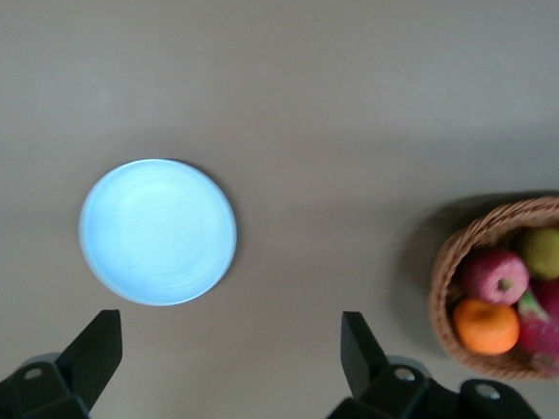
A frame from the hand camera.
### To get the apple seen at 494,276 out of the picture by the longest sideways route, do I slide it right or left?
left

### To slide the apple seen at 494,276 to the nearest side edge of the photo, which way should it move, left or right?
right

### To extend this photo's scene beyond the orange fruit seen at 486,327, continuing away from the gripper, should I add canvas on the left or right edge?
right

